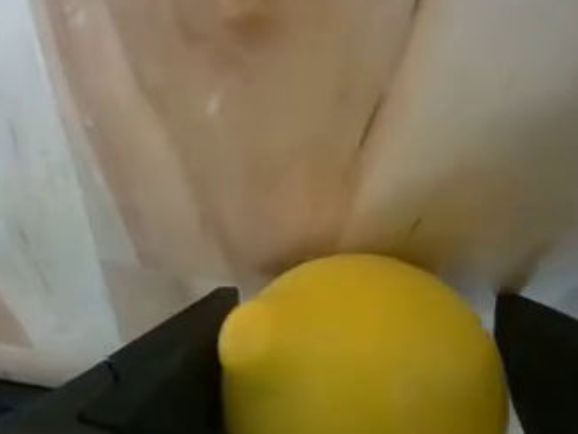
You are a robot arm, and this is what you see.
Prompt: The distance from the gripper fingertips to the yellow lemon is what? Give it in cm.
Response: 3.4

